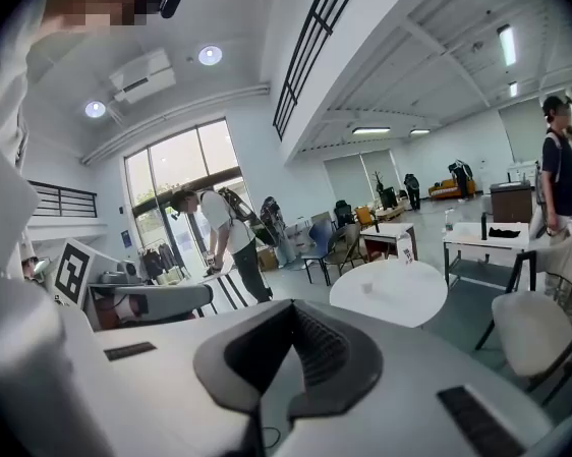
> Where along the depth axis is the spot at x=310, y=200, counting from the camera in cm? A rough figure will do. Leave out the unit.
428
> Assess if the spot at x=427, y=254 is at a larger distance from the camera than the spot at x=369, y=209. (Y/N)
N
> Could you estimate how far the spot at x=422, y=284 is from the camera in cm? A rough figure will do. Leave out the unit.
47
> Of the two, the spot at x=426, y=168 and the spot at x=247, y=214, which one is farther back?
spot at x=426, y=168
> Check: the spot at x=378, y=299 nearer than 100 cm to camera? (Y/N)
Y
> Say how far the spot at x=426, y=168 is from the spot at x=369, y=209. In cm, please. A rough figure will do. Leave out the unit.
232
